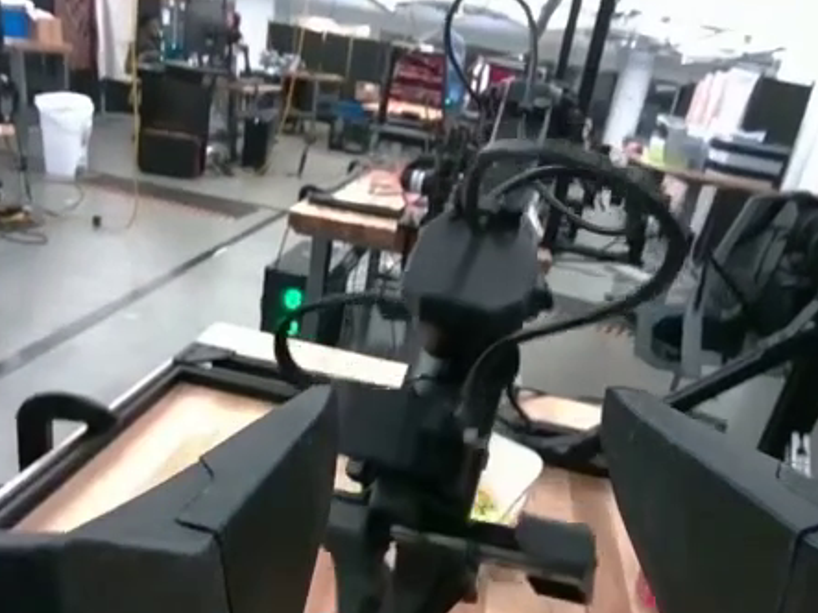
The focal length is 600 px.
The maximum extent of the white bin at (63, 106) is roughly 0.7 meters.
